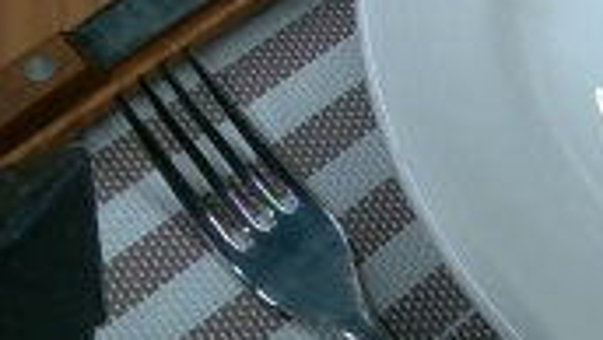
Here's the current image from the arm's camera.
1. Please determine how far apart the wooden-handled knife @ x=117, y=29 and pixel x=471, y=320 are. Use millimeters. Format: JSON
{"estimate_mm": 101}
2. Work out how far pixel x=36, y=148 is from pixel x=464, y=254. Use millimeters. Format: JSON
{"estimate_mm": 91}
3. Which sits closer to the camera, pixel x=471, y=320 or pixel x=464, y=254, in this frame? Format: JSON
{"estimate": "pixel x=464, y=254"}
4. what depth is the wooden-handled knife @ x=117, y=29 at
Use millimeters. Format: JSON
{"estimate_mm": 175}
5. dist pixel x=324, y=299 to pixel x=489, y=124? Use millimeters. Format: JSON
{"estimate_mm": 51}
